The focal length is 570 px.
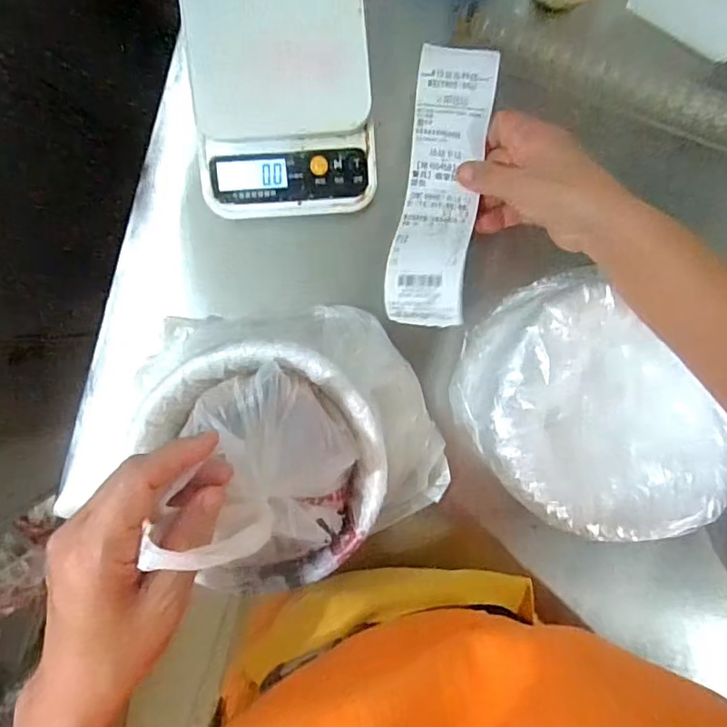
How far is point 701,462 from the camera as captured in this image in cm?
38.7

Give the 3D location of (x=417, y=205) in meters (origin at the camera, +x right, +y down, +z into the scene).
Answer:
(0.042, -0.121, 0.434)

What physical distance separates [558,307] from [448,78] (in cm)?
18.0

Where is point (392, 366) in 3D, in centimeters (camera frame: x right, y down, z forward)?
(2.3, 0.2, 45.1)

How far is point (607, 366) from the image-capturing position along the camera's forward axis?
448mm

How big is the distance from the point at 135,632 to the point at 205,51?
382 millimetres

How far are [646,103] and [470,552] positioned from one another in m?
0.399

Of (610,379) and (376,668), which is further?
(610,379)

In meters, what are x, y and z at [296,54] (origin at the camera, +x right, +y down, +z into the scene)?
(-0.049, -0.228, 0.421)

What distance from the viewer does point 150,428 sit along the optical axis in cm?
38.5

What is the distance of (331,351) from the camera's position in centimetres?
45.0

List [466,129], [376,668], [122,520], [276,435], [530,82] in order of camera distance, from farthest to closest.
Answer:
[530,82] → [466,129] → [276,435] → [376,668] → [122,520]

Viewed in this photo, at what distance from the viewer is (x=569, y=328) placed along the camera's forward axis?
0.375m

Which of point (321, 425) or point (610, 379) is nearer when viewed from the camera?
point (321, 425)

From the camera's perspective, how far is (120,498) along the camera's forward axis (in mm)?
257

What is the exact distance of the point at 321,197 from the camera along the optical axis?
44.3cm

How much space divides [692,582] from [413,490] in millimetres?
275

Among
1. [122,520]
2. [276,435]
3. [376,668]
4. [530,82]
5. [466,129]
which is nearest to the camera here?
[122,520]

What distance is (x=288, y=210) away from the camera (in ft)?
1.466

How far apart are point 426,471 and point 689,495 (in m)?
0.188

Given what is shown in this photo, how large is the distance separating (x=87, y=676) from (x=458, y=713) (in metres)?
0.167

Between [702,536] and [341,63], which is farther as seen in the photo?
[702,536]

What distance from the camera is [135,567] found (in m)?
0.261
